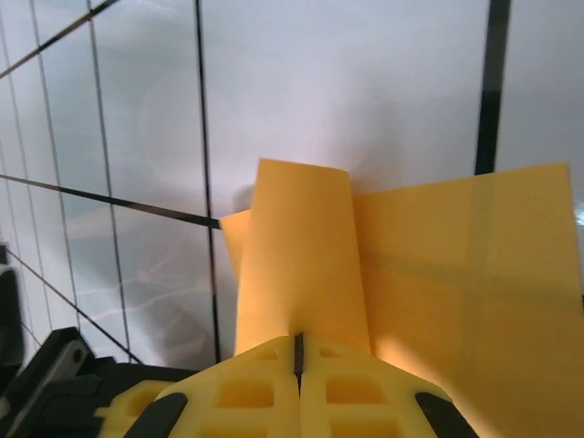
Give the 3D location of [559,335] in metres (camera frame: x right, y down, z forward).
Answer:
(0.053, 0.022, 0.070)

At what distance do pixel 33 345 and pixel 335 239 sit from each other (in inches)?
20.88

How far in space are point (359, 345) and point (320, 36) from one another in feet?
0.274

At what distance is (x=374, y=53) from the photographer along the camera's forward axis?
3.41 inches

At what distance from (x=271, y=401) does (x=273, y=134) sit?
0.077 metres

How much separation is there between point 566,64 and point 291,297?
0.075 metres

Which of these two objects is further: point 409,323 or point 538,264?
point 409,323

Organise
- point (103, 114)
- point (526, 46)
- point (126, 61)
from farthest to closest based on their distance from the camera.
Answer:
1. point (103, 114)
2. point (126, 61)
3. point (526, 46)

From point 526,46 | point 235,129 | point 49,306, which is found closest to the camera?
point 526,46

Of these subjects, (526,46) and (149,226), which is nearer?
(526,46)

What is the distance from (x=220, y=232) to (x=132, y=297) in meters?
0.106

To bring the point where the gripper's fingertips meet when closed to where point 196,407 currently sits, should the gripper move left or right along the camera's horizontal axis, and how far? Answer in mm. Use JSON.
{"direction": "left", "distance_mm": 18}

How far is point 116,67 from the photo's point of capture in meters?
0.179

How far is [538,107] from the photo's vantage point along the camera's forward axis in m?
0.067

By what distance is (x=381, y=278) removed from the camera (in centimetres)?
9.5

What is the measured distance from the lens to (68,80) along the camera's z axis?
0.227 m

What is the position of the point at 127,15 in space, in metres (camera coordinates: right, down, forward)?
(-0.076, -0.095, 0.164)

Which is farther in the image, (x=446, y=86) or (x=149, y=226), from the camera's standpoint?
(x=149, y=226)

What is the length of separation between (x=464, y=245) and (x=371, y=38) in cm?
5.3

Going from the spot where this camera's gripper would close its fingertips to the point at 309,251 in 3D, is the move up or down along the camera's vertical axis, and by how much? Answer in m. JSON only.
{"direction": "up", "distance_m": 0.027}

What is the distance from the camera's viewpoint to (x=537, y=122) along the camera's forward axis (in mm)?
67

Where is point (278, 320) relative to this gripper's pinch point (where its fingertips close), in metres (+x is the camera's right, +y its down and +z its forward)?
(-0.006, -0.008, 0.005)

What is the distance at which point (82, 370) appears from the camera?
0.156 m

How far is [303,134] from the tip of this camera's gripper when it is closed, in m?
0.062

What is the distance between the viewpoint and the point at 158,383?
0.436ft

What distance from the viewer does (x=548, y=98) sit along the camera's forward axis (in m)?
0.065

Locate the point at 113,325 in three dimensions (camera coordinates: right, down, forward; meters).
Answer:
(-0.121, 0.070, 0.244)
